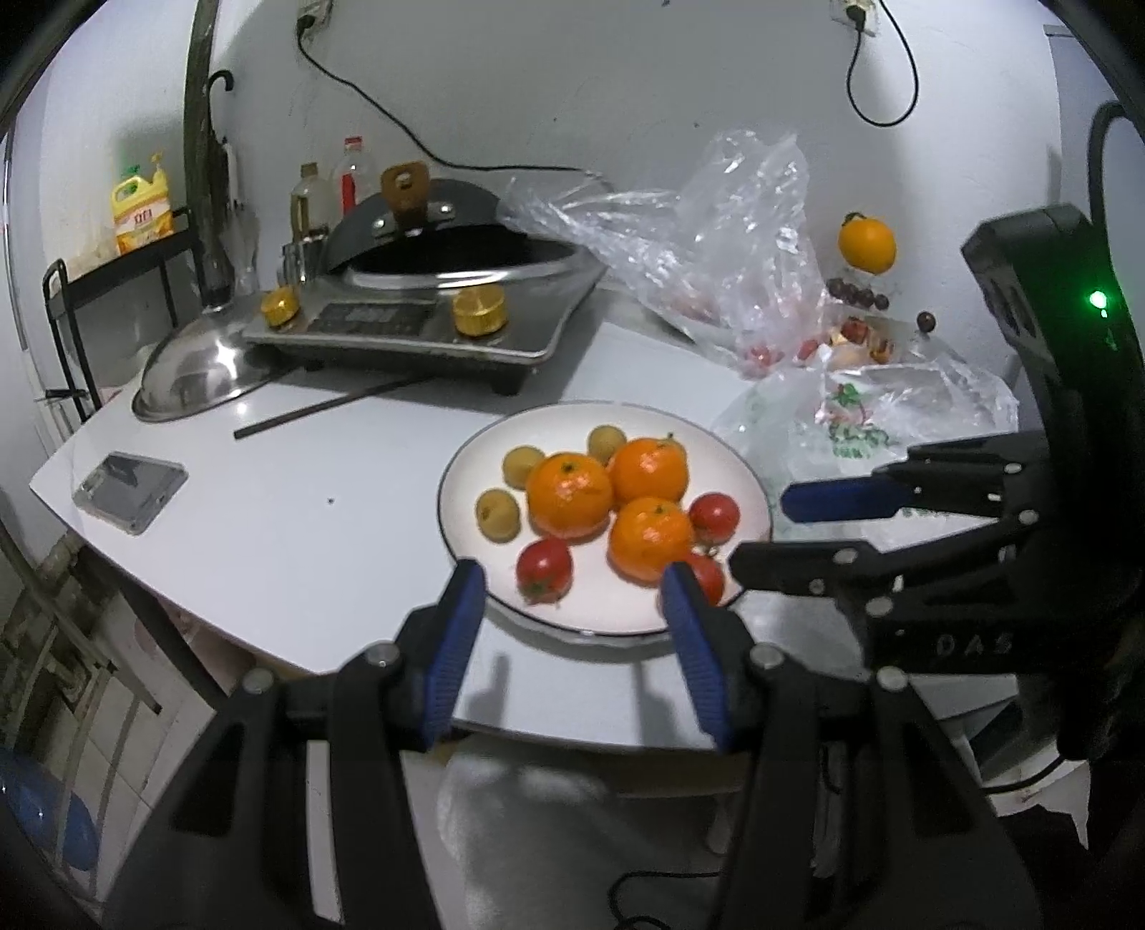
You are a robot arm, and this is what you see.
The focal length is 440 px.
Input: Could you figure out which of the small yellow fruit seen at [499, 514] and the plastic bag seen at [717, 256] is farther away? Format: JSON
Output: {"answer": "plastic bag"}
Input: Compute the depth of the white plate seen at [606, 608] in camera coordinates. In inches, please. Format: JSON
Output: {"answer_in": 7.7}
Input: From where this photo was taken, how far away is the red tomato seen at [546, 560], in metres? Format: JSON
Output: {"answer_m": 0.189}
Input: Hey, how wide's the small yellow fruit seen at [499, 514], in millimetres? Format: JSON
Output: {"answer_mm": 22}
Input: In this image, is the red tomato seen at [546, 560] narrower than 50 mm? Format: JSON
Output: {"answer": true}
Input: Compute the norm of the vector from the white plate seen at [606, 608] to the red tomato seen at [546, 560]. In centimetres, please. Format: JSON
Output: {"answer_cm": 3.7}
